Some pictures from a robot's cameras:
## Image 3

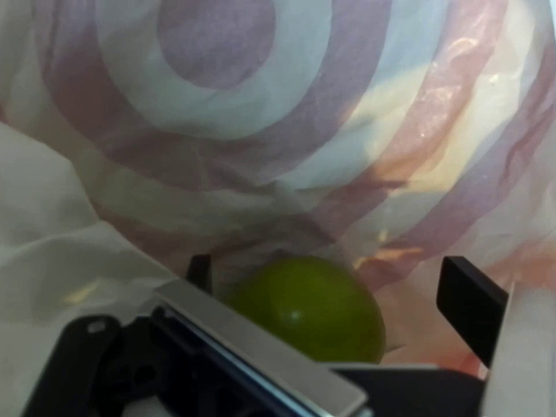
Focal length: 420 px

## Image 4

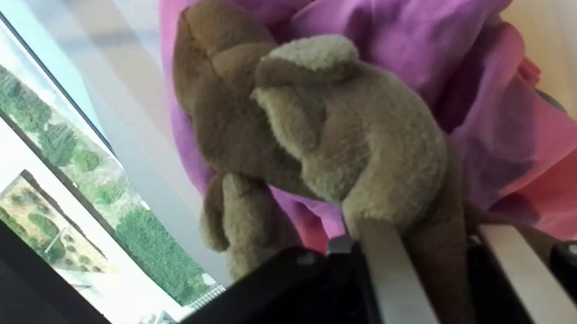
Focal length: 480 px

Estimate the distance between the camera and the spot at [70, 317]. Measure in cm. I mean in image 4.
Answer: 103.3
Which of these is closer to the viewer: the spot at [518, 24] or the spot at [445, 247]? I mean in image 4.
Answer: spot at [445, 247]
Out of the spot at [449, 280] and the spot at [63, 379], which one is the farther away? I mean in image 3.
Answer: spot at [449, 280]
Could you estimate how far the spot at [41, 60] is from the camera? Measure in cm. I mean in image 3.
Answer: 15.0
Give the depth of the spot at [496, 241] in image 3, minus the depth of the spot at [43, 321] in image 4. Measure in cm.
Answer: -77.5
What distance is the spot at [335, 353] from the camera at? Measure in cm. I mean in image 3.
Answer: 16.3
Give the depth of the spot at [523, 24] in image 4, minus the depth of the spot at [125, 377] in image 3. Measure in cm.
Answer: 10.0
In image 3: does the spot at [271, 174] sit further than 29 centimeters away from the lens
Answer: No.
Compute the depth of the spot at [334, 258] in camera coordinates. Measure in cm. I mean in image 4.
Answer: 12.7
